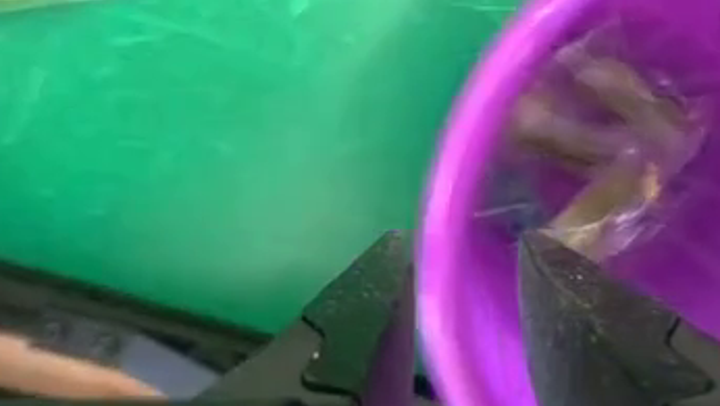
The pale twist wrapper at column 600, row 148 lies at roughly 0.256 m from the camera.
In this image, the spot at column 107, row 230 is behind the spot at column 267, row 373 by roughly 0.213 m.
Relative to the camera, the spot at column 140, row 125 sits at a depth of 0.267 m.
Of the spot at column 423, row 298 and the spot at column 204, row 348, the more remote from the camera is the spot at column 204, row 348.
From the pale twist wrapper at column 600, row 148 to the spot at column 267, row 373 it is 0.220 m.
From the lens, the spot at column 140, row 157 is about 0.271 m away.
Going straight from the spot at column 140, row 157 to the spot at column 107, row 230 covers 0.033 m.
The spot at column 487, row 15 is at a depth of 0.262 m.
